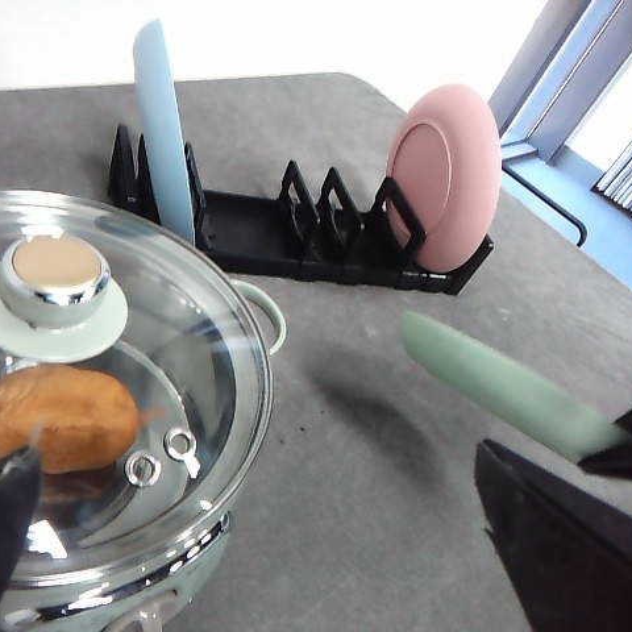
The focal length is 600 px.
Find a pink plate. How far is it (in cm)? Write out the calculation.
Pixel: (447, 150)
Opposite edges: (443, 86), (443, 271)
Span in the image = 271 - 86 = 185 px
Real span: about 19.1 cm
Distance = focal length * real span / span in the image = 600 * 19.1 / 185 = 61.9 cm
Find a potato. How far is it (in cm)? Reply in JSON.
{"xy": [86, 414], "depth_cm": 33.6}
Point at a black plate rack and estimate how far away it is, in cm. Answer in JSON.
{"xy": [291, 236], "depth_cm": 67.0}
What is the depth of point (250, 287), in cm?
41.8
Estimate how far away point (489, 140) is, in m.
0.562
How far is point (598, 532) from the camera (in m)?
0.085
